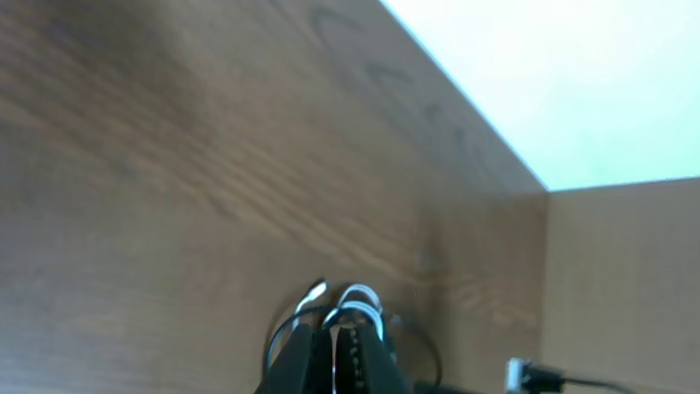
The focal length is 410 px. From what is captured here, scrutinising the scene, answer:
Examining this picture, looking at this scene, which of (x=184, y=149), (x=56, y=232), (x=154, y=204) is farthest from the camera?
(x=184, y=149)

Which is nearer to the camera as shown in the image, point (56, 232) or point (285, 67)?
point (56, 232)

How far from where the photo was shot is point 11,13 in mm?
247

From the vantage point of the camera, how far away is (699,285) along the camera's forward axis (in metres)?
0.78

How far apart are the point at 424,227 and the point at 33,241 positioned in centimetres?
45.9

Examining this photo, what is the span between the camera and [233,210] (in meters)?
0.36

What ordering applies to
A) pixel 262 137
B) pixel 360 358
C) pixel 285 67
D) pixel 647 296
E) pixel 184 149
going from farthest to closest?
1. pixel 647 296
2. pixel 285 67
3. pixel 262 137
4. pixel 184 149
5. pixel 360 358

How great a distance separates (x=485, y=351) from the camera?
2.318 ft

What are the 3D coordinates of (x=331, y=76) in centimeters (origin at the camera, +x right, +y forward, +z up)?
(-2.1, 46.4, 13.7)

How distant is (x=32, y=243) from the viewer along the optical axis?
246mm

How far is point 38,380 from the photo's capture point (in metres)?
0.24

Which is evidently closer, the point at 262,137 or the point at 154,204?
the point at 154,204

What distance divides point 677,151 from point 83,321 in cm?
94.8

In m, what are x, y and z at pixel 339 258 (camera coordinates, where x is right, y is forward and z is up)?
(-0.012, 0.452, -0.068)

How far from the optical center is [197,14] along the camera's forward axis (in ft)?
1.13

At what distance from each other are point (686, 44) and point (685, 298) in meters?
0.49

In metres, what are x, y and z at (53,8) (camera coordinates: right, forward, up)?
(-0.198, 0.264, 0.126)

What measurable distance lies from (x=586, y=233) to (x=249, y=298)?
2.764 feet

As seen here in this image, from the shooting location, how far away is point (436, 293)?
1.958 feet

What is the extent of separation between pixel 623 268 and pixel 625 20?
1.806 feet

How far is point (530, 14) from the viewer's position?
1.743ft

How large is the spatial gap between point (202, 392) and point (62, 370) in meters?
0.11
